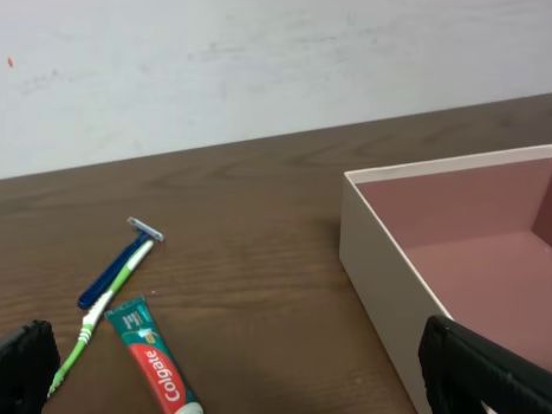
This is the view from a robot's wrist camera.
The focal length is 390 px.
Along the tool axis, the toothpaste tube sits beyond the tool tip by 16.9 centimeters.
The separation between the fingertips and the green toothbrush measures 26.3 centimeters.
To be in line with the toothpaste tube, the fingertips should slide 8.1 centimeters to the left.
